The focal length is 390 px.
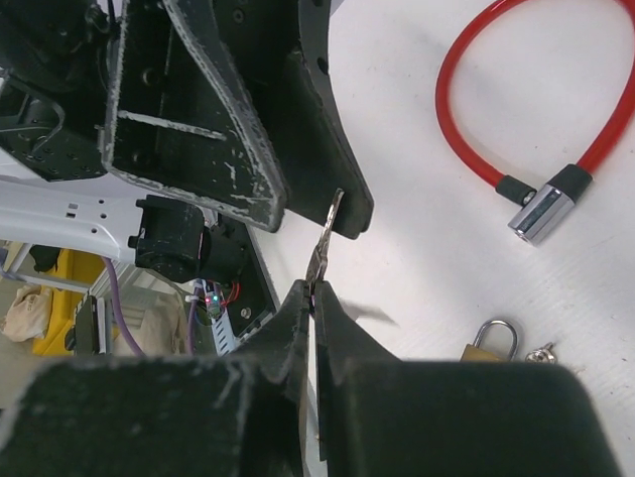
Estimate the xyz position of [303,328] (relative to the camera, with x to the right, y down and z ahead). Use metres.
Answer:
(-0.004, 0.023, 0.100)

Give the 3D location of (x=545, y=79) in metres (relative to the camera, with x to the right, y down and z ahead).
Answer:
(0.193, -0.135, 0.331)

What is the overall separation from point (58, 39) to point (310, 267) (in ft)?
0.560

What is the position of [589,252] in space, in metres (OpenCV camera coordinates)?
(0.188, 0.010, 0.269)

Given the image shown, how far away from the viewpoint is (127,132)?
0.481ft

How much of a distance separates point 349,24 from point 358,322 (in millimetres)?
416

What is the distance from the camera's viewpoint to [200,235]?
45.8 centimetres

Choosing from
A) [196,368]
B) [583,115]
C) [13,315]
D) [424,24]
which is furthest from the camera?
[13,315]

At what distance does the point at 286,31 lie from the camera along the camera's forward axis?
16.9 centimetres

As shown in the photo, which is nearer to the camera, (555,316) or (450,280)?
(555,316)

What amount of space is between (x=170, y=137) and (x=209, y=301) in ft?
1.392

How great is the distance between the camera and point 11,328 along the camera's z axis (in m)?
2.267

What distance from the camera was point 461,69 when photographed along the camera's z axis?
1.289 feet

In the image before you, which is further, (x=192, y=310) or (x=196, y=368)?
(x=192, y=310)

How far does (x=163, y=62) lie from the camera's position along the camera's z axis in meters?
0.149

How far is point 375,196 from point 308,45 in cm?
25.6

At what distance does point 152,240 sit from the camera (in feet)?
1.375

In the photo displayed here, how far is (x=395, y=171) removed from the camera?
1.334 feet

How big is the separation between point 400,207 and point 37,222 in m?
0.359

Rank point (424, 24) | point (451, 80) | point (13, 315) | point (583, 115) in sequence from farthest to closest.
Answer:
1. point (13, 315)
2. point (424, 24)
3. point (451, 80)
4. point (583, 115)

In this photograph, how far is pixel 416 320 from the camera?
33.8 cm

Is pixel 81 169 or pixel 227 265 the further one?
pixel 227 265

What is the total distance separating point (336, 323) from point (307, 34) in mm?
132
